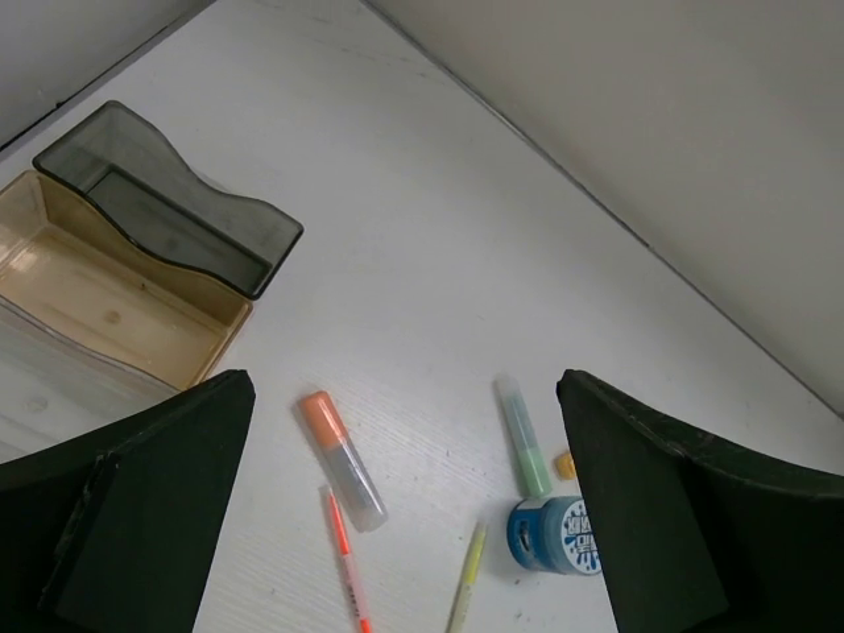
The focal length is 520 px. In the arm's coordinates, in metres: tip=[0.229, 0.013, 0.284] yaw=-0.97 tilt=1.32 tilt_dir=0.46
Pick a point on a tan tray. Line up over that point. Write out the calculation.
Tan tray: at (133, 282)
Going straight down, the gripper lands at: (238, 475)
Gap right in the picture: about -0.094 m
Gap up in the picture: about 0.132 m
Picture right, in the arm's axes = (cos(yaw), sin(yaw)) = (cos(-0.97), sin(-0.97)) = (0.565, -0.825)
Picture up, in the arm's axes = (-sin(yaw), cos(yaw)) = (0.825, 0.565)
Move = gap right * picture right + gap up * picture up = -0.094 * (0.565, -0.825) + 0.132 * (0.825, 0.565) = (0.056, 0.152) m
Goal = tip + move = (0.229, 0.013) + (0.056, 0.152) = (0.285, 0.165) m
Distance to move = sqrt(0.056^2 + 0.152^2) = 0.162 m
Lined up before the move (within 0.02 m)? 0.162 >= 0.02, so no
